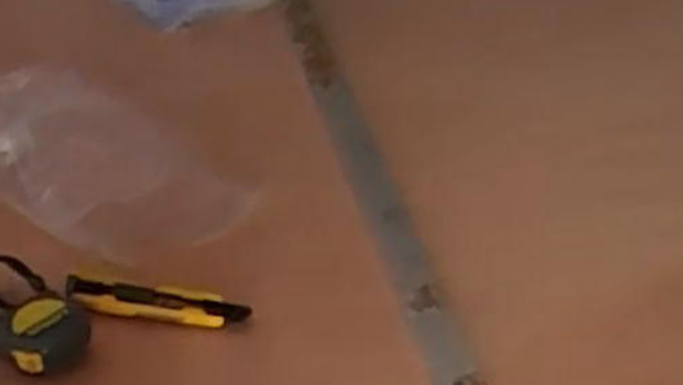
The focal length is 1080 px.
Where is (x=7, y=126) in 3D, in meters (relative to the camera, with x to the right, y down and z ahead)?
(-0.291, -0.058, 0.925)

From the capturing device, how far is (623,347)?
821mm

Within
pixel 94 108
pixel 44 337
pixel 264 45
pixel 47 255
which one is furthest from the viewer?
pixel 264 45

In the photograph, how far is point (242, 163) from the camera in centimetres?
100.1

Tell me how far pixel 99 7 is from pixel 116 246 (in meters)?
0.459

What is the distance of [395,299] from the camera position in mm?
881

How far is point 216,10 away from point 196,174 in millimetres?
359

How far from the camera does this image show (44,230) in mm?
870

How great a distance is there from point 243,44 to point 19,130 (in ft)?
0.911

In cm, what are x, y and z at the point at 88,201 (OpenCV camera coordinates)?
(-20.3, 0.7, 85.7)

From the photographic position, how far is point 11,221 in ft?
2.872

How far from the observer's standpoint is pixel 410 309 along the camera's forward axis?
2.857 feet

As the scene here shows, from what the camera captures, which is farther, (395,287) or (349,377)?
(395,287)

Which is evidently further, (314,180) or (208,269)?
(314,180)

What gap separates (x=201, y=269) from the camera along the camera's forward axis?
2.847ft

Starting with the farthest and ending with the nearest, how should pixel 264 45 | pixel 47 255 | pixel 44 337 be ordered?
1. pixel 264 45
2. pixel 47 255
3. pixel 44 337

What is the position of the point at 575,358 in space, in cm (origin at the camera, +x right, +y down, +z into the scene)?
(17.2, 12.2, 81.3)

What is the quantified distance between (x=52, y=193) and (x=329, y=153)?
265 mm

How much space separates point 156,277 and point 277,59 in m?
0.312

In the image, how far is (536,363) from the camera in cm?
80.9

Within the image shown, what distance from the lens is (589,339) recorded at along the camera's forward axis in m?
0.824

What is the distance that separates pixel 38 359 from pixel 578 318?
0.404 meters

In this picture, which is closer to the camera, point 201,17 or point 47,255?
point 47,255
